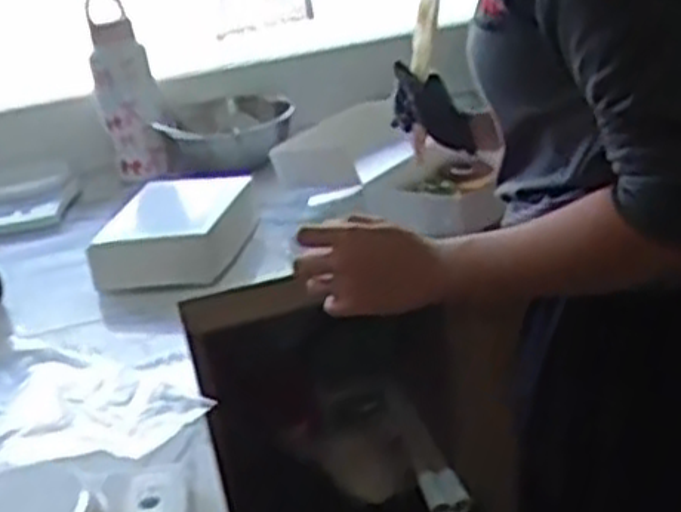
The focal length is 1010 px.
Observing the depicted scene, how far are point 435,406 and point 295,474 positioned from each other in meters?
0.208

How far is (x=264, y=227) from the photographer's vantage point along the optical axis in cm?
123.7

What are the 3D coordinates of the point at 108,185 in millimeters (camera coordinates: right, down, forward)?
(-328, -100, 1436)

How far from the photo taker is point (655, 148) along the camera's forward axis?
685mm

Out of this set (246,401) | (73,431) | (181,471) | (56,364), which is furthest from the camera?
(246,401)

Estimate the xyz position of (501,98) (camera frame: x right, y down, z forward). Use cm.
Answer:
(13.6, -13.4, 84.6)

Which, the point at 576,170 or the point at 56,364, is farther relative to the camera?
the point at 56,364

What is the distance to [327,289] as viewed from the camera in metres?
0.843

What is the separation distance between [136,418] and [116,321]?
0.245 metres

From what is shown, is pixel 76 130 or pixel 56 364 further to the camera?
pixel 76 130

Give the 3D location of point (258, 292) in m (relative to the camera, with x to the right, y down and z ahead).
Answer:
(-0.096, 0.042, 1.177)

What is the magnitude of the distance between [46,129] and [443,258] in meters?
0.795

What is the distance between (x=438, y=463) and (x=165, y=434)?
54.0 centimetres

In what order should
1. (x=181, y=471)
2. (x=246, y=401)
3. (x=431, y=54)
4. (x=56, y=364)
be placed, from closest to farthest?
(x=181, y=471)
(x=56, y=364)
(x=431, y=54)
(x=246, y=401)

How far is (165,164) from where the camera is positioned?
144.8 cm

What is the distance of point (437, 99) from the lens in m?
1.222

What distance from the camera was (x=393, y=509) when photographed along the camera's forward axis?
131.1cm

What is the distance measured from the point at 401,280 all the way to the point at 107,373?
1.093 feet

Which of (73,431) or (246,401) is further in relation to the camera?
(246,401)

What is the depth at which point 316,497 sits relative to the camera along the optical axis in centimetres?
133.5

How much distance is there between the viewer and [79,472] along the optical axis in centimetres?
76.5

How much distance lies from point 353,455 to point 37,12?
723 millimetres

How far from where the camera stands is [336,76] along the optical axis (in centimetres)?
135.1
